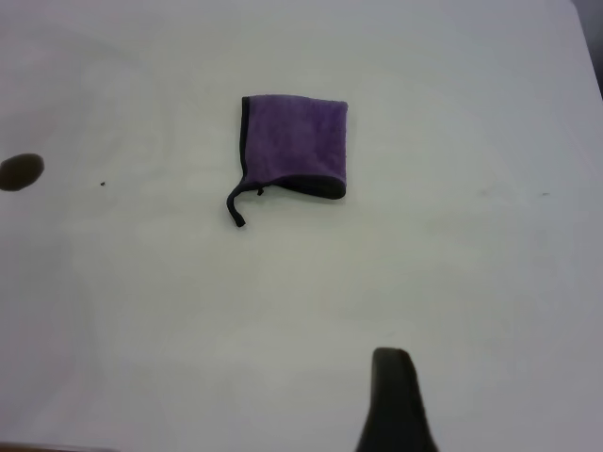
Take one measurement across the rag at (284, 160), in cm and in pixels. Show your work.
True size: about 10.6 cm
Edge pixels: (240, 160), (345, 162)
Size in the image = sqrt((345 - 240)^2 + (162 - 160)^2) = 105 px
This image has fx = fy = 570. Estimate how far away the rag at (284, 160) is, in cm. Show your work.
Distance from the camera = focal length * true size / size in the image = 570 * 10.6 / 105 = 57.5 cm
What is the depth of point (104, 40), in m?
0.665
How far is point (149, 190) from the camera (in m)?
0.563
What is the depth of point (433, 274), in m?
0.522
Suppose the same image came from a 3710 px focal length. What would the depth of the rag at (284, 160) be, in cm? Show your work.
Distance from the camera = focal length * true size / size in the image = 3710 * 10.6 / 105 = 374.5 cm
